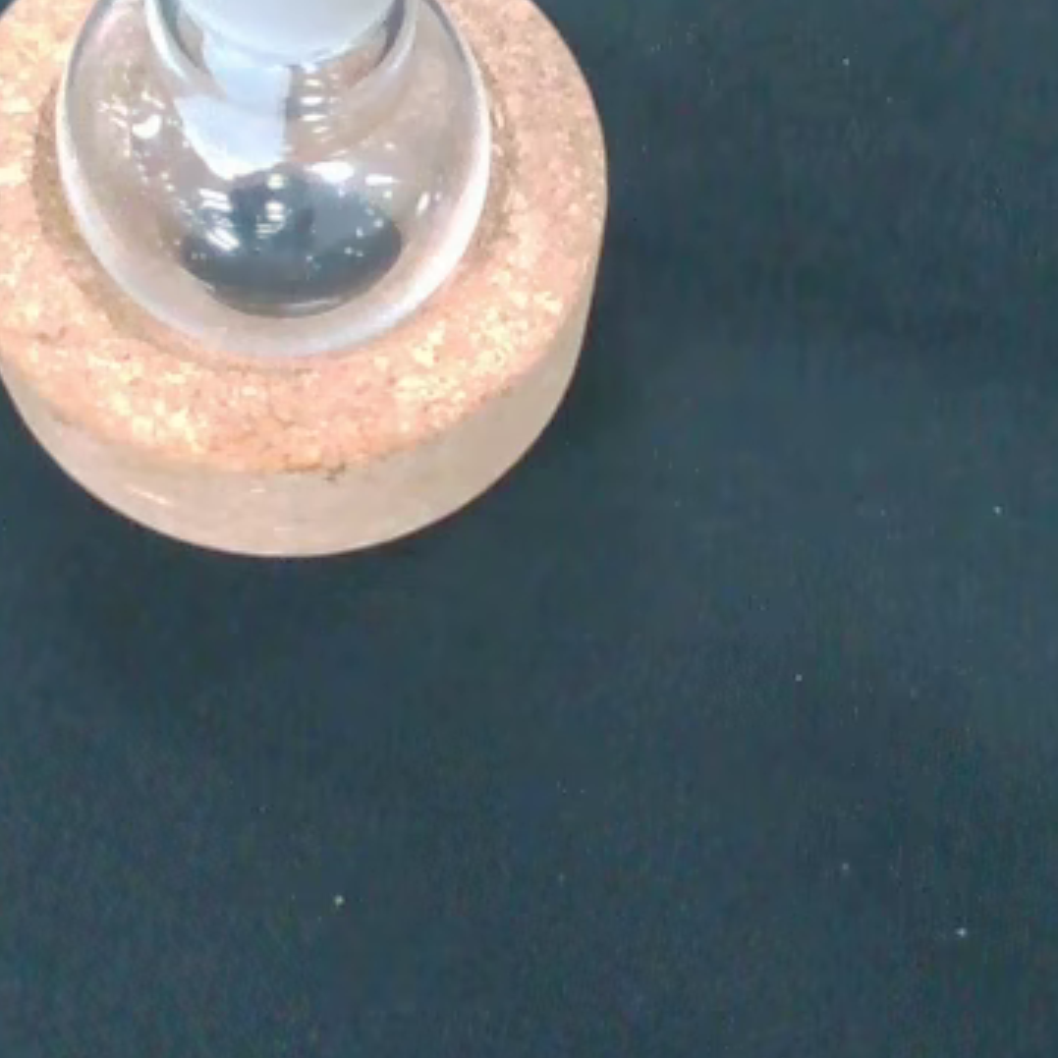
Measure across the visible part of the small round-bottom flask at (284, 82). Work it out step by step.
True span ≈ 4.2 cm
Endpoints: (78, 42), (486, 122)
Apparent span = √((486 - 78)² + (122 - 42)²) = 416 px
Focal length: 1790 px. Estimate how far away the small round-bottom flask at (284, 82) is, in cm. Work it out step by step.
Distance from the camera = focal length · true span / apparent span = 1790 · 4.2 / 416 = 18.1 cm
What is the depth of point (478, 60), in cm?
20.2
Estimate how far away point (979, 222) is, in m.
0.249
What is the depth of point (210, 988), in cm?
20.2
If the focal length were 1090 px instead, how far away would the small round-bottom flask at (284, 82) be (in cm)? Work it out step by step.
Distance from the camera = focal length · true span / apparent span = 1090 · 4.2 / 416 = 11.0 cm
